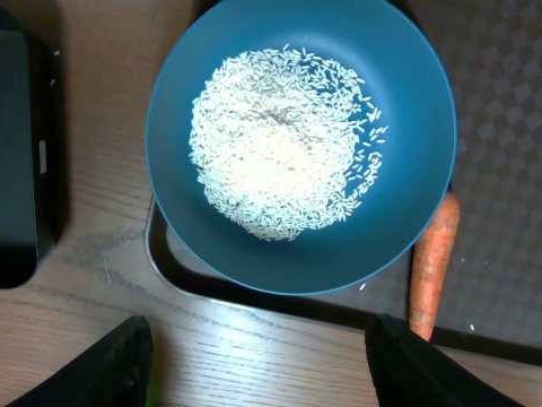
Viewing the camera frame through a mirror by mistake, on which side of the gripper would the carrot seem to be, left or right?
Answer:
Left
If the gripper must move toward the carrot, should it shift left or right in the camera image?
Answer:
Right
